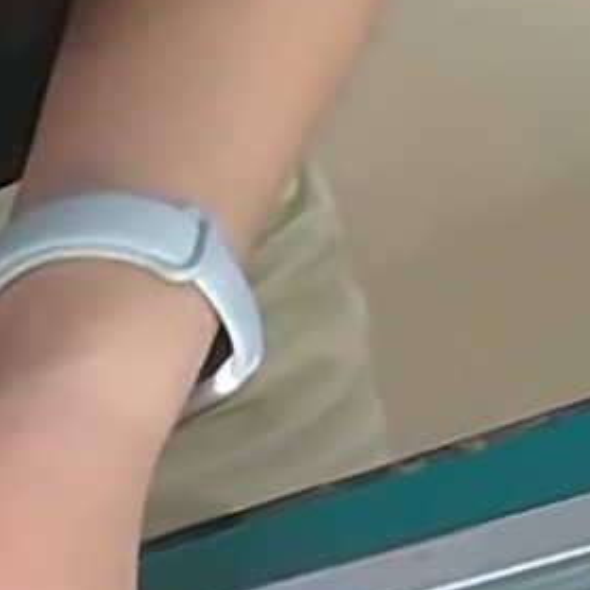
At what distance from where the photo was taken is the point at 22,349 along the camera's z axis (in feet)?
0.902

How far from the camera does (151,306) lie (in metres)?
0.288

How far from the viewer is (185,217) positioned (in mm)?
299

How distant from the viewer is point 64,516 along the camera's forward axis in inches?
10.09

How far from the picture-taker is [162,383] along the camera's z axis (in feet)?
0.933

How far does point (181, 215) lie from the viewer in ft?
0.983

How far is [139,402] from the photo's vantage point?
0.914 ft

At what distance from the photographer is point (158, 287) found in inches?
11.44

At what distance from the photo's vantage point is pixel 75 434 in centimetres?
26.4
